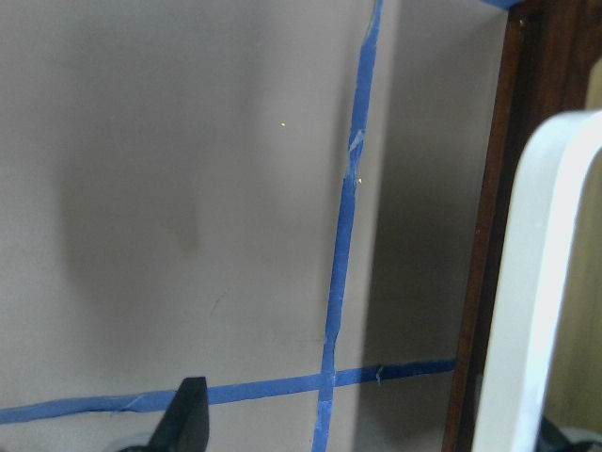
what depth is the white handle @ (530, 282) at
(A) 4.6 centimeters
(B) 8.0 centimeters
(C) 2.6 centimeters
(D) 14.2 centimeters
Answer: D
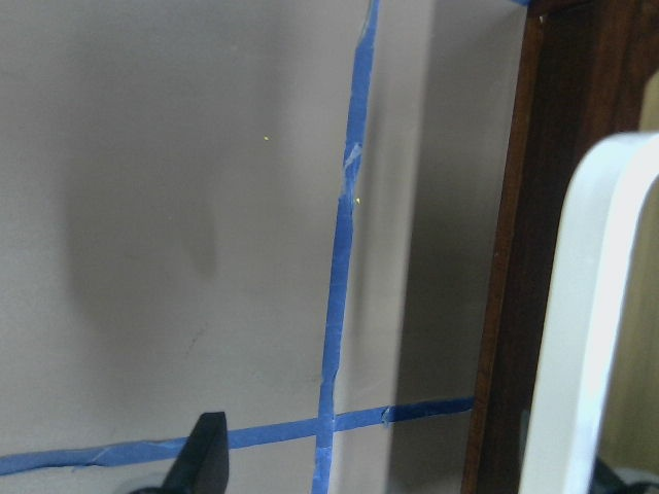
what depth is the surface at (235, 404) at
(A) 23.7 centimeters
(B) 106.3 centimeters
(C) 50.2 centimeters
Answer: A
